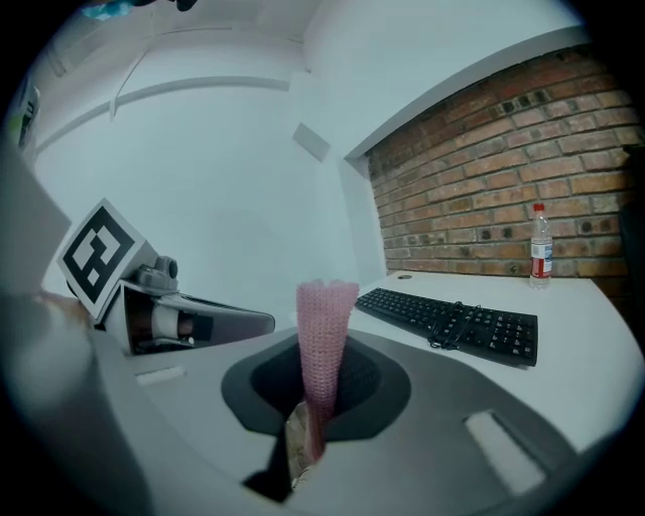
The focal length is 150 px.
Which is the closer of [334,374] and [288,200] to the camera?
[334,374]

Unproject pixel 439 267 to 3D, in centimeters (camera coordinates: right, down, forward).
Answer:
(50.3, 6.2, 56.1)

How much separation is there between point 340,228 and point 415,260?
425mm

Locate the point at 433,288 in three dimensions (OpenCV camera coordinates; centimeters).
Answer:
(37.5, 12.0, 44.3)

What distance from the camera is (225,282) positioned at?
0.632 metres

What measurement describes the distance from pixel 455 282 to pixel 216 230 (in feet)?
3.284

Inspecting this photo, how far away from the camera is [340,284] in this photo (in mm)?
77

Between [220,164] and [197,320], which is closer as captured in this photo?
[197,320]

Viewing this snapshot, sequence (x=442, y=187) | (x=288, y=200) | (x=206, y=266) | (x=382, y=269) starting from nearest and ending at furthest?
1. (x=442, y=187)
2. (x=206, y=266)
3. (x=288, y=200)
4. (x=382, y=269)

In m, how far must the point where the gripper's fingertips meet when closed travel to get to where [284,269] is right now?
0.667

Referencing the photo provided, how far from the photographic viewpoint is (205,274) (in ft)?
1.956

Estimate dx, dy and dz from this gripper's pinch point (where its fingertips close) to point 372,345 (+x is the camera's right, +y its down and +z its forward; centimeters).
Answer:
(3.5, -0.1, -3.0)

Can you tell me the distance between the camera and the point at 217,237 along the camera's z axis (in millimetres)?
622

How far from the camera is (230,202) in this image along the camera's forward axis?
64.8cm

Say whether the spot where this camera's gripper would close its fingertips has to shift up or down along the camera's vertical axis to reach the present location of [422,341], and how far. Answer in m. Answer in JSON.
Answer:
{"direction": "down", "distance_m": 0.116}

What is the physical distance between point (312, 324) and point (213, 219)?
2.526 ft

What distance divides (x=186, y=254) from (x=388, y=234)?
101.3 cm

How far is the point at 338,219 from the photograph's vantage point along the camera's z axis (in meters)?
0.836

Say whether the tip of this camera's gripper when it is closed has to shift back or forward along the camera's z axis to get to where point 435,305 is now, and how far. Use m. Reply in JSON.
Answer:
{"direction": "forward", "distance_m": 0.184}

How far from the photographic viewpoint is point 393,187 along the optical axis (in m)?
0.703

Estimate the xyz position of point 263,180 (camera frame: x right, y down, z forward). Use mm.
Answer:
(-305, -372, 712)

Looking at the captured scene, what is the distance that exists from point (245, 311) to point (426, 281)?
614mm

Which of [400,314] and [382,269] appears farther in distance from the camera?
[382,269]

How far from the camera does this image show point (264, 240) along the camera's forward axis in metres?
0.712

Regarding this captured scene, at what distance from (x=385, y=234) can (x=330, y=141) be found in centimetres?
60.9

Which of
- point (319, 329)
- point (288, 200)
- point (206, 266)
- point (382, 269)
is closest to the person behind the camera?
point (319, 329)

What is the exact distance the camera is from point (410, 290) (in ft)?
1.563
